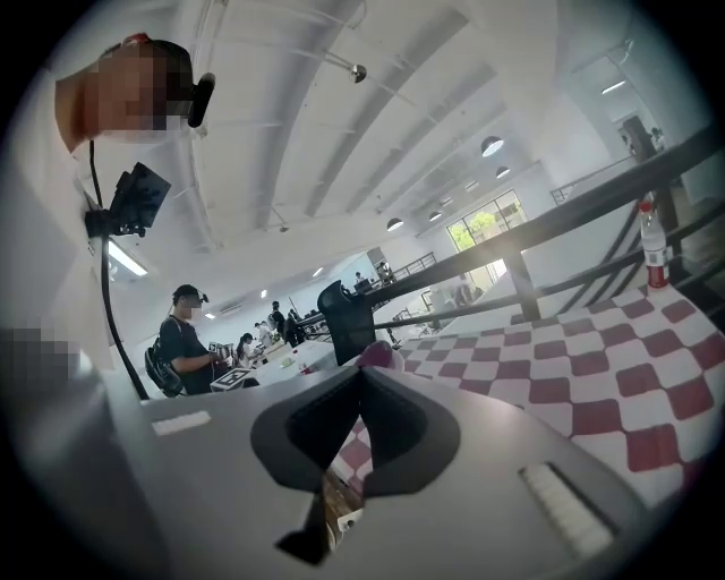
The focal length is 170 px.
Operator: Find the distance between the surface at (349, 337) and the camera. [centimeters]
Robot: 107.8cm
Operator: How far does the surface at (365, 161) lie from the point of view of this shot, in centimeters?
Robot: 365.8cm
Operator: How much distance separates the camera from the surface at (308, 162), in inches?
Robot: 119.3in
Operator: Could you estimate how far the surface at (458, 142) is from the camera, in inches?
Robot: 139.4in
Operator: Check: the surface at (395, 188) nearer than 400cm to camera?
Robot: No
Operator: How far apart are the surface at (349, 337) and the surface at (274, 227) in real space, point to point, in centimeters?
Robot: 435.8cm
